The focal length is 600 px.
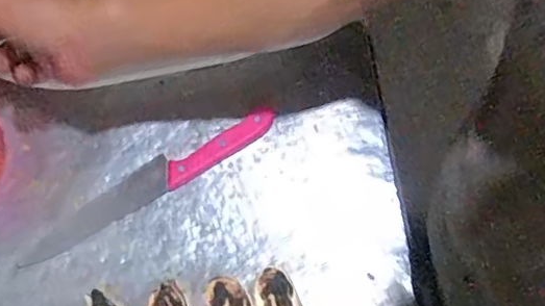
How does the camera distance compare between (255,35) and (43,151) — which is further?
(43,151)

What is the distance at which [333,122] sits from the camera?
1.937ft

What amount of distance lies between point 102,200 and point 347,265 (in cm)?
23.7

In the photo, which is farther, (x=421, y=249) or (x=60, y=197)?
(x=60, y=197)

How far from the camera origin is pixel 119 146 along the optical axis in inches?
23.39

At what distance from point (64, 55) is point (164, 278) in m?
0.206

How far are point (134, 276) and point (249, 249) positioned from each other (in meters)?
0.104

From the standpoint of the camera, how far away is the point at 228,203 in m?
0.568

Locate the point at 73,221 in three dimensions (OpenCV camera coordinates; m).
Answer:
(-0.183, 0.064, 0.574)

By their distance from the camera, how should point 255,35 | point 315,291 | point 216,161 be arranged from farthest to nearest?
point 216,161 → point 315,291 → point 255,35

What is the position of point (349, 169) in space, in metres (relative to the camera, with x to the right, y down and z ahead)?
(0.074, 0.016, 0.571)

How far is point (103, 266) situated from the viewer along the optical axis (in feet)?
1.818

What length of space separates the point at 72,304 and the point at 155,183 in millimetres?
129

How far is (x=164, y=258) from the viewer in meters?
0.551

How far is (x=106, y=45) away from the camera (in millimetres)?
478

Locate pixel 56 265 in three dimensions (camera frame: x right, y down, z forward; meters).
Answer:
(-0.194, 0.103, 0.561)

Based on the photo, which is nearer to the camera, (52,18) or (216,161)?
(52,18)

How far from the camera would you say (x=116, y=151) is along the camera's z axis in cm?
59.2

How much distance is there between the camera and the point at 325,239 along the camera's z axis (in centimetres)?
54.6

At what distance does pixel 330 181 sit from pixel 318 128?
0.056m

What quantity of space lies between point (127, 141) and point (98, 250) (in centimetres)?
10.8

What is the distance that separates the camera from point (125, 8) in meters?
0.472

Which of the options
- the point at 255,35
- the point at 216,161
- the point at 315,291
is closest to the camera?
the point at 255,35
